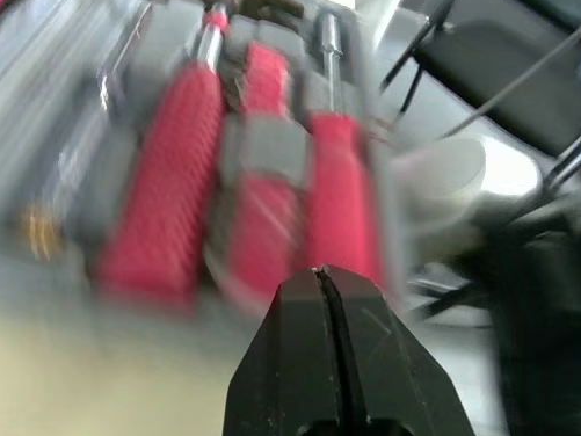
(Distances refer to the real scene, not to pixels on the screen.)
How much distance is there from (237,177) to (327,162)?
33 millimetres

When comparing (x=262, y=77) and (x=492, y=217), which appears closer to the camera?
(x=262, y=77)

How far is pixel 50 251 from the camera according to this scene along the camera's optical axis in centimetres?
9.5

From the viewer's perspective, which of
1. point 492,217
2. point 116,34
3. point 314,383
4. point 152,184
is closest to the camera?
point 314,383

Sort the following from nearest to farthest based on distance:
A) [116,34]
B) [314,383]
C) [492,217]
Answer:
1. [314,383]
2. [116,34]
3. [492,217]

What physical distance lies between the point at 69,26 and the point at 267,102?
6.6cm

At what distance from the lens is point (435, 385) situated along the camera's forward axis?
0.200 feet

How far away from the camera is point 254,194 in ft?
0.40

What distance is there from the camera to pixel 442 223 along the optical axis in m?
0.29

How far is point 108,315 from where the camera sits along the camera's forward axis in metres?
0.09

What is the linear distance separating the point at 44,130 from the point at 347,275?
85mm

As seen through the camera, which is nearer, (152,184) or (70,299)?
(70,299)

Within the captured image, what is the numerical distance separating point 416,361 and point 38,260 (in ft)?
0.25

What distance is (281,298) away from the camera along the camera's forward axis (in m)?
0.08

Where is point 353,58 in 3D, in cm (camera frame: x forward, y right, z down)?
(19.8, 2.7, -6.8)

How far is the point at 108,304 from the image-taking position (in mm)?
92

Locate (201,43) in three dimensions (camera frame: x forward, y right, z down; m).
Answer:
(0.165, -0.032, -0.063)

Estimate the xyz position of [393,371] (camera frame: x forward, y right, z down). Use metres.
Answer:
(0.061, 0.014, 0.021)

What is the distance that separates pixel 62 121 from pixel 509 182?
26.7cm

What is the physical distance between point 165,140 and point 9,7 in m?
0.06

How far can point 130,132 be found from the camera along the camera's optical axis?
0.13m

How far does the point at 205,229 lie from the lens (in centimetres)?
11.6

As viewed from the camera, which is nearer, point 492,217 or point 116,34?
point 116,34
